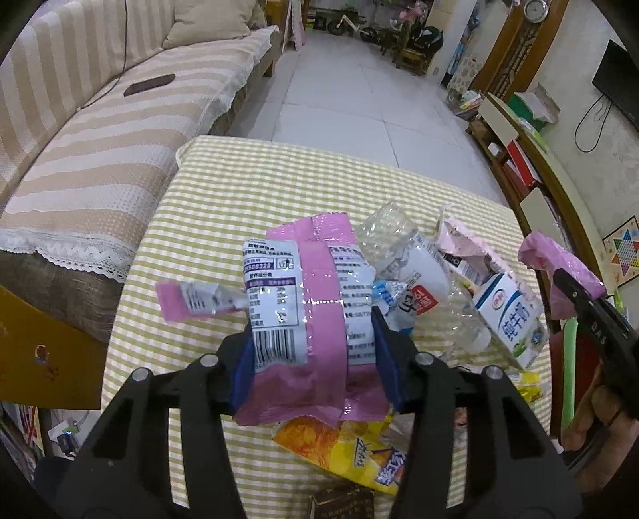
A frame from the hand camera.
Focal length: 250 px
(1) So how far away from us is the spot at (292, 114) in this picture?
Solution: 44.7in
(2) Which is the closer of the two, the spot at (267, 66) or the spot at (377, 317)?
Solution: The spot at (377, 317)
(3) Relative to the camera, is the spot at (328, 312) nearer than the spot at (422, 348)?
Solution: Yes
